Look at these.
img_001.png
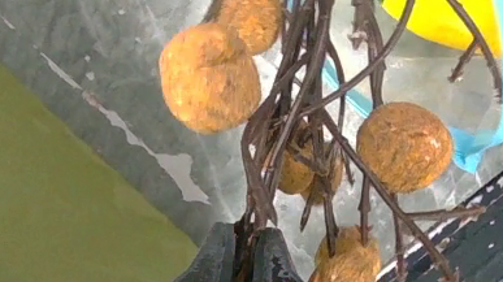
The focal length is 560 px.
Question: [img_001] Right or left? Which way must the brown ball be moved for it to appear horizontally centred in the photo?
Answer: Left

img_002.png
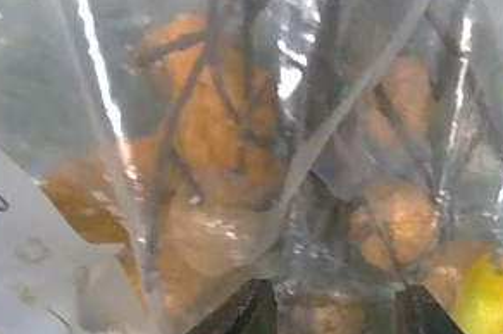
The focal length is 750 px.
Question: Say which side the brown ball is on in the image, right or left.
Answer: Right

